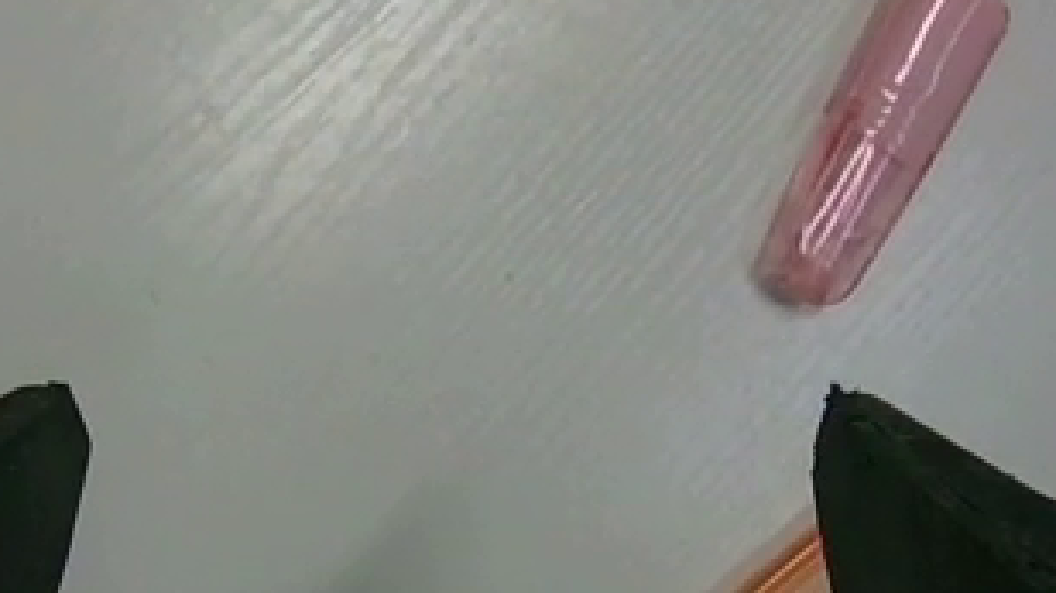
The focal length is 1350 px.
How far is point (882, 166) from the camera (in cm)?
29.4
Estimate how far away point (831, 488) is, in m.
0.145
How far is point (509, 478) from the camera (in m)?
0.278
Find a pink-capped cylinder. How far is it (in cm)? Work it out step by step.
Pixel: (937, 25)
Edge pixels: (824, 107), (931, 161)
Apparent span = √((931 − 824)² + (161 − 107)²) = 120 px
Actual span ≈ 2.6 cm
Distance from the camera = focal length × actual span ÷ apparent span = 1350 × 2.6 ÷ 120 = 29.2 cm
